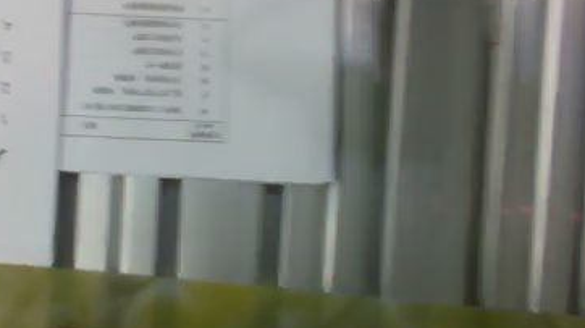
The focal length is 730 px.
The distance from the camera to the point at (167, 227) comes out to 27.7 cm.
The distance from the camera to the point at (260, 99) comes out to 28.0 cm.
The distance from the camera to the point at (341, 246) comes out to 28.4 cm.
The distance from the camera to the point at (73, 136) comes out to 27.3 cm.
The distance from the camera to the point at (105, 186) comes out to 27.5 cm.
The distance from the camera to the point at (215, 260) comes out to 27.9 cm.
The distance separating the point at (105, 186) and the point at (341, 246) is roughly 9.4 cm.
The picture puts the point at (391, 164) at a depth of 28.7 cm.
